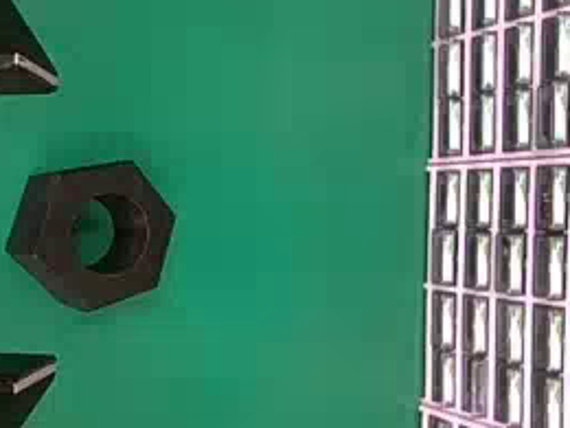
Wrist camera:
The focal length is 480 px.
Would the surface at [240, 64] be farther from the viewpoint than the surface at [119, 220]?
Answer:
Yes.
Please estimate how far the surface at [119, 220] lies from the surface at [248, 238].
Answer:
Straight line: 0.129 m.
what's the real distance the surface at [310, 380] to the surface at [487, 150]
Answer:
0.357 m or so.
